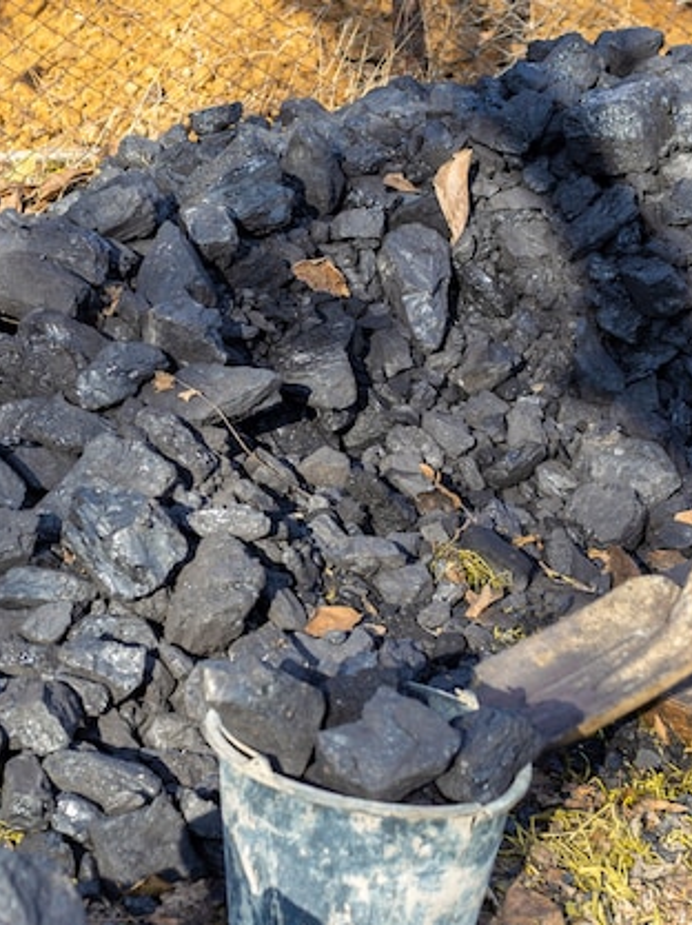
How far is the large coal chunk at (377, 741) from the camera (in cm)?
264.3
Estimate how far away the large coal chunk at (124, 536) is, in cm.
368.0
